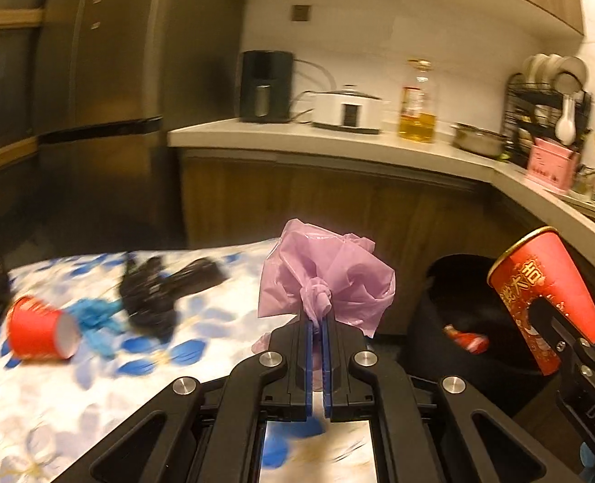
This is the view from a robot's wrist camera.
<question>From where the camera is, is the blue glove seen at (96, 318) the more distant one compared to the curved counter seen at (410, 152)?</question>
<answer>No.</answer>
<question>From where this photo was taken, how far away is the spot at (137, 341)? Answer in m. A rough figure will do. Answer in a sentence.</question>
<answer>The camera is separated from the spot at (137, 341) by 0.27 meters.</answer>
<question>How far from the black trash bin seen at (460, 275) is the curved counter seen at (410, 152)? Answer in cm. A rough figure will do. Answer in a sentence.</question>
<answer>The distance of the curved counter seen at (410, 152) from the black trash bin seen at (460, 275) is about 45 centimeters.</answer>
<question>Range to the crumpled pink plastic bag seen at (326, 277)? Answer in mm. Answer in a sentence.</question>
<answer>From where the picture was taken, the crumpled pink plastic bag seen at (326, 277) is about 121 millimeters away.</answer>
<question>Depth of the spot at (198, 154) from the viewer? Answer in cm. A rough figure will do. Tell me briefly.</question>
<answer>The depth of the spot at (198, 154) is 81 centimeters.</answer>
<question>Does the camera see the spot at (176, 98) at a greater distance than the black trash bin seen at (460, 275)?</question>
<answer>Yes.</answer>
